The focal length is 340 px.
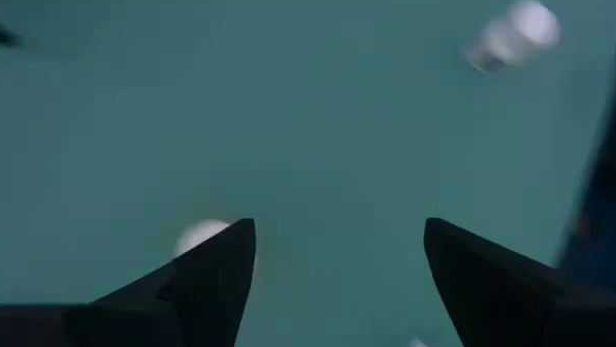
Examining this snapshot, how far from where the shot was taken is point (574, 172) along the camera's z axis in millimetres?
333

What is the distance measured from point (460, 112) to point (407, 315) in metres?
0.195

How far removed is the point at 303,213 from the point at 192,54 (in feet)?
0.528

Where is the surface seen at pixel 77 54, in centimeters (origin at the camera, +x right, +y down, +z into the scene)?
(-18.0, -9.3, 26.0)

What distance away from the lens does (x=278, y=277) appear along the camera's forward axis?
0.280m

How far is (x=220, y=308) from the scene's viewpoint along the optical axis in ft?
0.252

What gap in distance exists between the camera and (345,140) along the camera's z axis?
0.295 metres

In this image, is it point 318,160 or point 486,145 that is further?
point 486,145

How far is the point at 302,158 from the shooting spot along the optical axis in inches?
11.34

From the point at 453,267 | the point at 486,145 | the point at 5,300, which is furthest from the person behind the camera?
the point at 486,145

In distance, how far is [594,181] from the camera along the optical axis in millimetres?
344

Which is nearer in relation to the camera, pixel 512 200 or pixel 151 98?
pixel 151 98

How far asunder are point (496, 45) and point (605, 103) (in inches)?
6.12

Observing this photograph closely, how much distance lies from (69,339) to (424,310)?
1.035 feet

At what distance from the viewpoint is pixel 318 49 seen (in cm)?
29.4

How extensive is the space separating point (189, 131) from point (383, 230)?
0.186 m

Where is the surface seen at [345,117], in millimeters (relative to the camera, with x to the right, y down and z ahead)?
(33, -50, 296)

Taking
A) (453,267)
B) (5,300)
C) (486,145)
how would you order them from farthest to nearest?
1. (486,145)
2. (5,300)
3. (453,267)

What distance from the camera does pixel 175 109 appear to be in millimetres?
272

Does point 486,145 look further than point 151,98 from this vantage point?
Yes

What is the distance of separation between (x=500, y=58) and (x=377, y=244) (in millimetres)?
199

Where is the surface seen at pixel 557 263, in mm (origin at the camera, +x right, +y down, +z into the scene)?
(248, 90, 326)

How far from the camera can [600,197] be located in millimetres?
349
